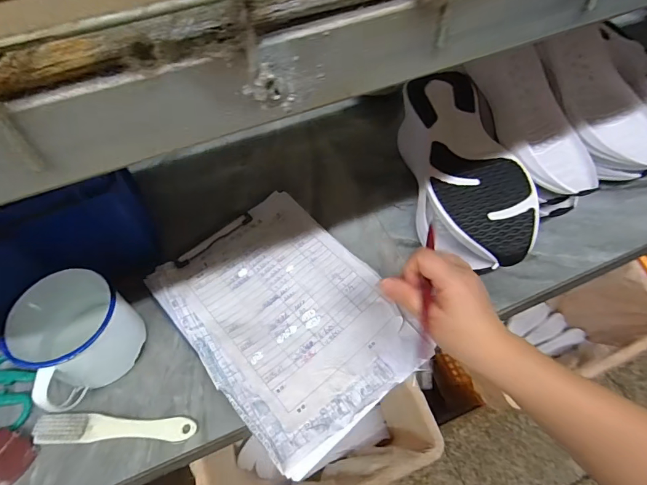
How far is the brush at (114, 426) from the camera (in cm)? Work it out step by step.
Edges: (33, 428), (197, 428)
Physical size across the line of sight: about 16.8 cm
Apparent size = 197 - 33 = 164 px
Focal length: about 400 px
Depth = focal length * physical size / apparent size = 400 * 16.8 / 164 = 41.0 cm
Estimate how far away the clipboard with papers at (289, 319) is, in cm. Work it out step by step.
Edges: (170, 262), (324, 465)
Physical size across the line of sight: about 30.1 cm
Apparent size = sqrt((324 - 170)^2 + (465 - 262)^2) = 255 px
Depth = focal length * physical size / apparent size = 400 * 30.1 / 255 = 47.2 cm
